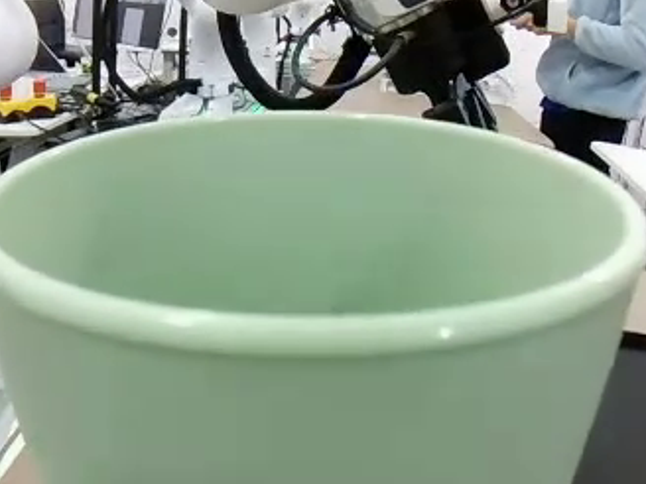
### quick check: point (436, 435) or point (607, 115) closer to cam?
point (436, 435)

### So is point (158, 327) further from the camera than 4 inches, would you say?
no

### Tell me the distance from the viewpoint to point (150, 34). A rough figure will do. Write numbers in words.
one hundred inches

### Work out how far point (123, 22) is from the camera's viewpoint. A rough figure will do. Write numbers in words.
one hundred inches

### Tell me if point (129, 467) is farther away than point (404, 10).
no

### How far from point (607, 115) is point (158, 327)? A rough figure will do. Write numbers in words.
sixty-nine inches

